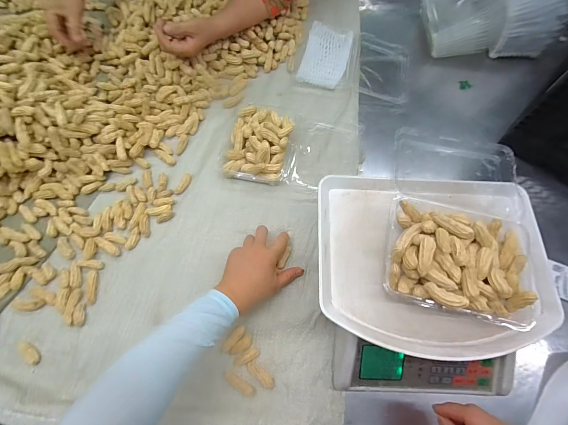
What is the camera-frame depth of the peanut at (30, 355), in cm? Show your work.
Edges: (21, 341), (38, 364)
Physical size across the view ≈ 4.2 cm
Size in the image = sqrt((38 - 21)^2 + (364 - 341)^2) = 29 px
Focal length ≈ 300 px
Distance = focal length * physical size / size in the image = 300 * 4.2 / 29 = 43.4 cm
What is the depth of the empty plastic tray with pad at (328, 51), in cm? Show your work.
Edges: (333, 29), (316, 86)
Physical size across the view ≈ 13.1 cm
Size in the image = sqrt((333 - 316)^2 + (86 - 29)^2) = 59 px
Distance = focal length * physical size / size in the image = 300 * 13.1 / 59 = 66.6 cm
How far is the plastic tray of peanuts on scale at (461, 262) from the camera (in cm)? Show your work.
Edges: (384, 260), (538, 299)
Physical size across the view ≈ 19.3 cm
Size in the image = sqrt((538 - 384)^2 + (299 - 260)^2) = 159 px
Distance = focal length * physical size / size in the image = 300 * 19.3 / 159 = 36.4 cm
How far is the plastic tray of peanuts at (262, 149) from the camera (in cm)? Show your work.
Edges: (266, 107), (249, 180)
Physical size across the view ≈ 14.1 cm
Size in the image = sqrt((266 - 249)^2 + (180 - 107)^2) = 75 px
Distance = focal length * physical size / size in the image = 300 * 14.1 / 75 = 56.4 cm
